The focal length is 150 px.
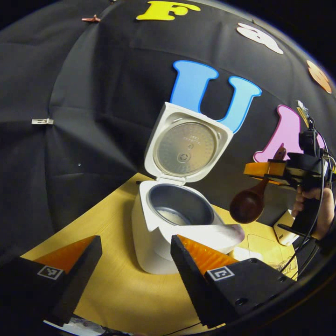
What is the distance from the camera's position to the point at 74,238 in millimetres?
287

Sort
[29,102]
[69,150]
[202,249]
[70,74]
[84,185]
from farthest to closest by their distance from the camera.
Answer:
[84,185], [69,150], [70,74], [29,102], [202,249]

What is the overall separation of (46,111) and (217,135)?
0.66 metres

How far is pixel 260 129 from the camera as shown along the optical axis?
49.5cm

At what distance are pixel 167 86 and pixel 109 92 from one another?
0.840ft

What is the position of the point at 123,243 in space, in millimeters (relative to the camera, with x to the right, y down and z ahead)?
(-112, 237, 348)

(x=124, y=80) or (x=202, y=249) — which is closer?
(x=202, y=249)

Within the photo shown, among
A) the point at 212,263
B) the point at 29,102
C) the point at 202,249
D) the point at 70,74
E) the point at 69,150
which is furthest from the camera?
the point at 69,150

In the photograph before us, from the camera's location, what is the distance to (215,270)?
0.07m

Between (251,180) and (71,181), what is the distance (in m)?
0.88

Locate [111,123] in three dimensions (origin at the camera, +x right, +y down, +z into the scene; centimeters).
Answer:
(-24.7, -23.4, 61.6)

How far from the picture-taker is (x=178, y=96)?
50.0 centimetres

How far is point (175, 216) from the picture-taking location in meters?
0.50

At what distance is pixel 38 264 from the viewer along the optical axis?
4.7 centimetres

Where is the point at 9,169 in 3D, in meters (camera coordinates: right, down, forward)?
(-0.605, 0.003, 0.332)

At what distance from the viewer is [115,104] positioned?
0.57 meters

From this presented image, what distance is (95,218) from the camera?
39.5cm

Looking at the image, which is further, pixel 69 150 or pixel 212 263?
pixel 69 150

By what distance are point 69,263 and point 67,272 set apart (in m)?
0.01

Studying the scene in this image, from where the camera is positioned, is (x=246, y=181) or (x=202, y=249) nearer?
(x=202, y=249)

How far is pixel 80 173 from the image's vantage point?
2.222ft

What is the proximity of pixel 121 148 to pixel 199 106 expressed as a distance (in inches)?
16.43

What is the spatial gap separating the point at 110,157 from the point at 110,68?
0.49m
